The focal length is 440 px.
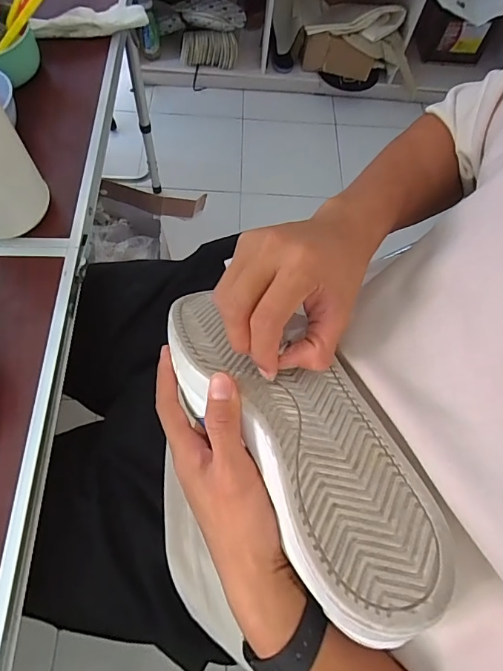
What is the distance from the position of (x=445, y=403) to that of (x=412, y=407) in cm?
1.9

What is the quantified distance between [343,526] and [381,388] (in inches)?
3.33

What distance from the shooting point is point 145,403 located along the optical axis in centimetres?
41.7

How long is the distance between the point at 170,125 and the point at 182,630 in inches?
46.92

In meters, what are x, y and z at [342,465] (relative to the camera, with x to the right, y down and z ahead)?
(0.050, 0.070, 0.267)

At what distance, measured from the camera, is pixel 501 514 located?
225mm

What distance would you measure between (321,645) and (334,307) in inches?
7.51

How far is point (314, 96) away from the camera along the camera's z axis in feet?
4.282

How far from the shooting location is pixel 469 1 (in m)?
0.975

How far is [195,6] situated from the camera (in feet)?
3.553

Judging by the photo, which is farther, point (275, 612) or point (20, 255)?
point (20, 255)

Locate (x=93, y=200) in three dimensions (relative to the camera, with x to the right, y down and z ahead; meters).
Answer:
(-0.176, -0.152, 0.462)

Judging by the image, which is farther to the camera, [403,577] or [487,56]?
[487,56]

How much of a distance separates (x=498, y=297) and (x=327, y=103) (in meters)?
1.283

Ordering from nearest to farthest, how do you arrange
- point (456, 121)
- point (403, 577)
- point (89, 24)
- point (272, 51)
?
point (403, 577), point (456, 121), point (89, 24), point (272, 51)

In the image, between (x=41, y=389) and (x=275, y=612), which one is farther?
(x=41, y=389)

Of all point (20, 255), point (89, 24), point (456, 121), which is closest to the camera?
point (456, 121)

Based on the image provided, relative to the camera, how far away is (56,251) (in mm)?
424

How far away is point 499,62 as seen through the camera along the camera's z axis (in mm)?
1268

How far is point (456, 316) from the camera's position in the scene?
273mm

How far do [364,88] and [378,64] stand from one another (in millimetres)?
73

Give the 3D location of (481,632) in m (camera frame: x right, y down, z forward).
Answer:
(0.121, 0.153, 0.269)

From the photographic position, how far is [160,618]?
1.246 feet
